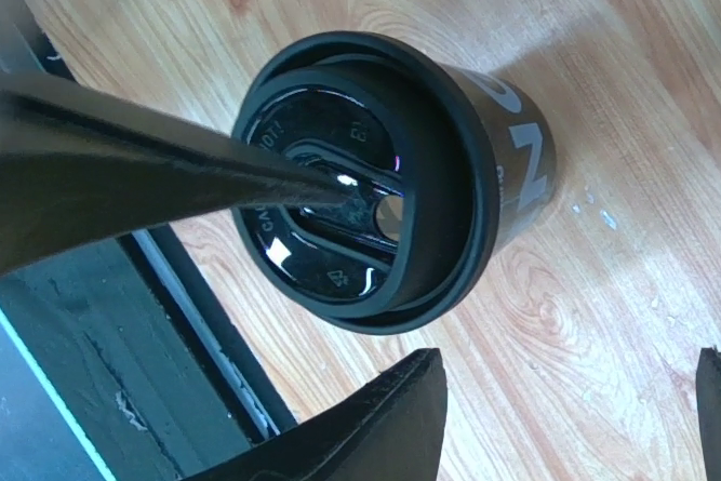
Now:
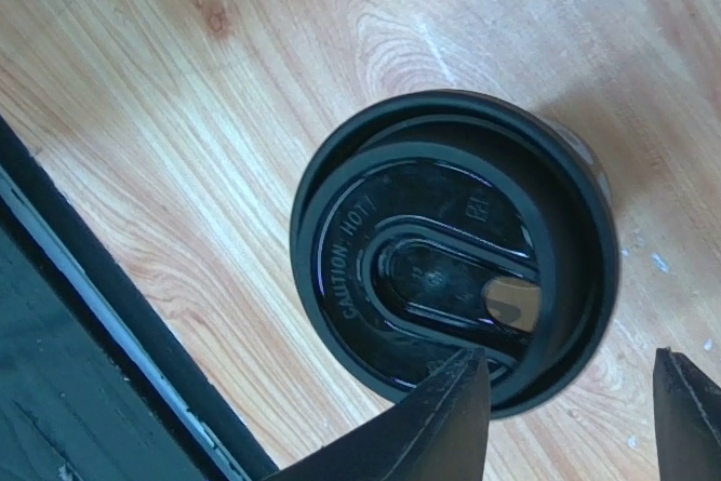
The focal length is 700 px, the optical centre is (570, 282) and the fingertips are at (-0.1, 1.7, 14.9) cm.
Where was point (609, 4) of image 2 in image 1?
out of view
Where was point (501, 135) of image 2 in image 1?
[397, 73]
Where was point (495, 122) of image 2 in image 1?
[393, 61]
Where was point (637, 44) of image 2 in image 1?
[582, 8]
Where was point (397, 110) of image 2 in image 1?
[303, 47]
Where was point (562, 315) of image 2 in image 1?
[431, 231]
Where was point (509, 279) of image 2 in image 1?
[390, 197]
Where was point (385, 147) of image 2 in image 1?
[287, 75]
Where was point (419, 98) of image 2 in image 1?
[321, 36]
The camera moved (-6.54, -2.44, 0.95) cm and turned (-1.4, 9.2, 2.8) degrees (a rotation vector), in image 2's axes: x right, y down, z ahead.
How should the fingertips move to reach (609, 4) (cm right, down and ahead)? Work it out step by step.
Match in image 1: out of view, so can't triangulate
Depth ≈ 24.4 cm
Right of the camera = (x - centre x) · depth / focal length = (609 - 570) · 24.4 / 700 = 1.4 cm
Down from the camera = (y - centre y) · depth / focal length = (4 - 282) · 24.4 / 700 = -9.7 cm
Offset = (right, down, depth) - fingertips = (1.4, -9.7, 24.4) - (-0.1, 1.7, 14.9) = (1.5, -11.4, 9.5) cm
If I closed now, would that point be between the fingertips? no
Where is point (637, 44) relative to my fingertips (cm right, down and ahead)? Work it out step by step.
Match in image 1: (582, 8)
Lens distortion: small
Corrected for the turn = (582, 8) rotated by (1.4, -9.2, -2.8) degrees = (454, -13)
Parallax in x = 454 - 637 = -183 px
Pixels from centre = 454 - 570 = -116 px
Depth = (focal length · move right - pixels from centre · move ahead) / parallax = (700 · (-6.54) - (-116) · 0.95) / (-183) = (-4578 - (-110.2)) / (-183) = -4467.8 / (-183) = 24.4 cm
Right of the camera = (x - centre x) · depth / focal length = (637 - 570) · 24.4 / 700 = 2.3 cm
Down from the camera = (y - centre y) · depth / focal length = (44 - 282) · 24.4 / 700 = -8.3 cm
Offset = (right, down, depth) - fingertips = (2.3, -8.3, 24.4) - (-0.1, 1.7, 14.9) = (2.4, -10.0, 9.5) cm
If I closed now, would that point be between the fingertips? no
